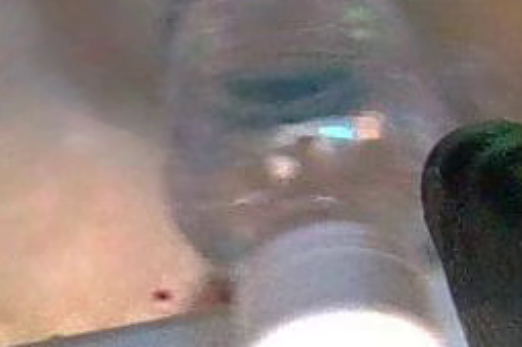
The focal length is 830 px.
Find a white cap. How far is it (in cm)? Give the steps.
Position in the image: (336, 319)
Edge pixels: (241, 339), (430, 302)
Span in pixels = sqrt((430 - 241)^2 + (339 - 302)^2) = 193 px
Physical span ≈ 2.6 cm
Distance = focal length * physical span / span in pixels = 830 * 2.6 / 193 = 11.2 cm
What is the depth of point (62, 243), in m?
0.210
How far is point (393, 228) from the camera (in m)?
0.118
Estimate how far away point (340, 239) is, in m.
0.113
